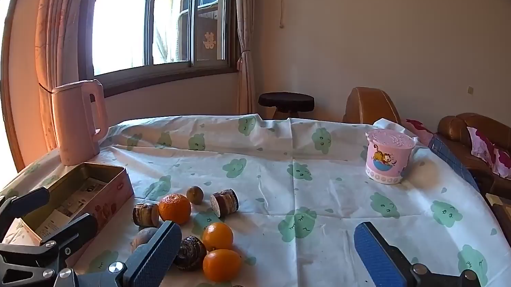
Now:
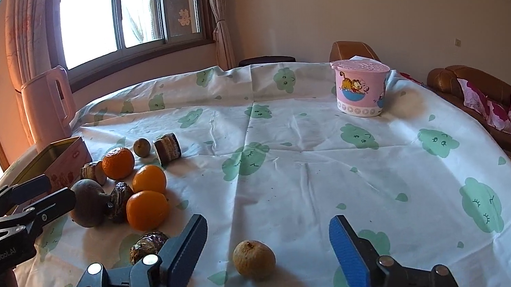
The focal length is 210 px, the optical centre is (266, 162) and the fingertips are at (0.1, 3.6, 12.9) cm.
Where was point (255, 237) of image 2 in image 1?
out of view
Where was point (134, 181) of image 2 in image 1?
[205, 237]
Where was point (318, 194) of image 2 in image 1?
[356, 259]
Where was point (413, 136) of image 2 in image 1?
[427, 207]
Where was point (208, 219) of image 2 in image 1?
[278, 276]
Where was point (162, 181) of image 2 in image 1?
[231, 238]
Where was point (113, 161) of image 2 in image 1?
[174, 209]
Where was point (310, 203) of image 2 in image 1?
[352, 266]
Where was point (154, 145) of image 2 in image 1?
[208, 195]
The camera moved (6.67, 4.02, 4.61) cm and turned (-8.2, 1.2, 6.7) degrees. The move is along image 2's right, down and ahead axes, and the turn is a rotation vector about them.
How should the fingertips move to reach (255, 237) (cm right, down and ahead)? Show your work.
In image 1: out of view, so can't triangulate
Depth ≈ 15.0 cm
Right of the camera ≈ -0.8 cm
Down from the camera ≈ 5.7 cm
From the fingertips = (right, down, depth) − fingertips = (-0.8, 5.7, 15.0) − (0.1, 3.6, 12.9) = (-0.9, 2.1, 2.1) cm
Between the fingers? no
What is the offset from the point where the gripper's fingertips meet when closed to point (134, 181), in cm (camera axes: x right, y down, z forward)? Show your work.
In image 1: (205, 237)
Lens distortion: too large to triangulate
Depth ≈ 17.5 cm
Right of the camera ≈ -13.0 cm
Down from the camera ≈ 1.9 cm
From the fingertips = (right, down, depth) − fingertips = (-13.0, 1.9, 17.5) − (0.1, 3.6, 12.9) = (-13.1, -1.7, 4.6) cm
Between the fingers? no
